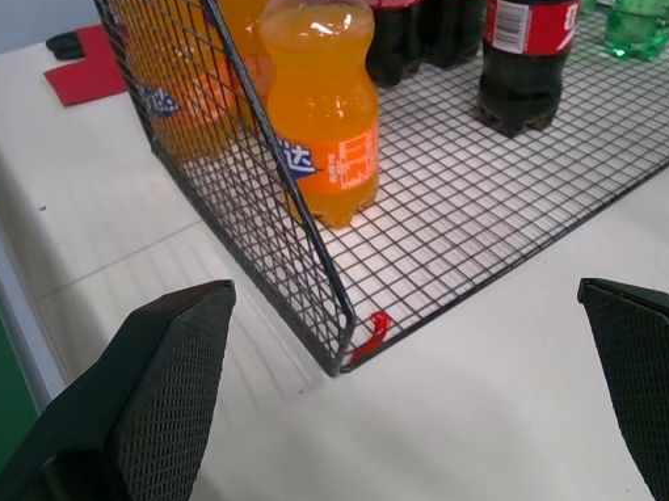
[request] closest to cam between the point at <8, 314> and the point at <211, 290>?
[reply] The point at <211, 290>.
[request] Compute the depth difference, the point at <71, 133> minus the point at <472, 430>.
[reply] 8.2 in.
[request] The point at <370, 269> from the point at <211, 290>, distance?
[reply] 8.0 in.
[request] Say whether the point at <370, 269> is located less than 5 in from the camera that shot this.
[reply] No.
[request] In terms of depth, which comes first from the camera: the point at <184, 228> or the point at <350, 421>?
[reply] The point at <350, 421>.
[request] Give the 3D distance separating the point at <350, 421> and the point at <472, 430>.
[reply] 2.1 in.
